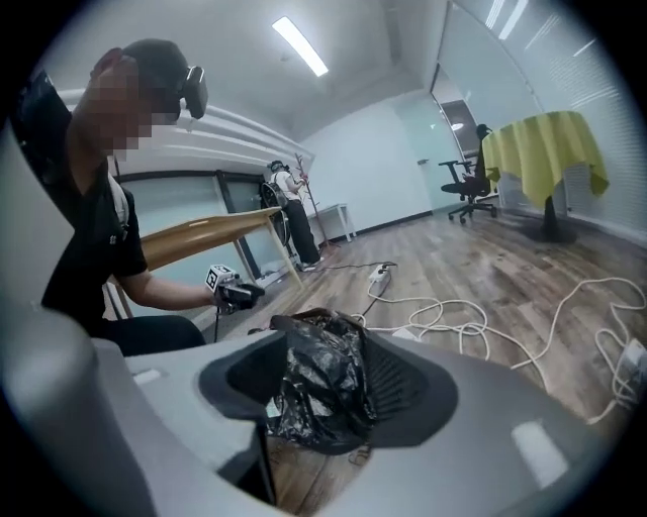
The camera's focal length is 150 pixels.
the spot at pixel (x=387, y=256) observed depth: 1.38 m
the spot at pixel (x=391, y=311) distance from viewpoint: 0.65 m
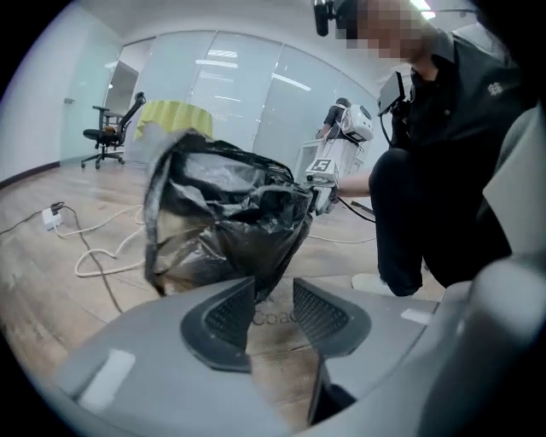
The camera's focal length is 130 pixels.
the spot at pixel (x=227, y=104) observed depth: 1.50 m
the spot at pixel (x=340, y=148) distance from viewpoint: 1.16 m
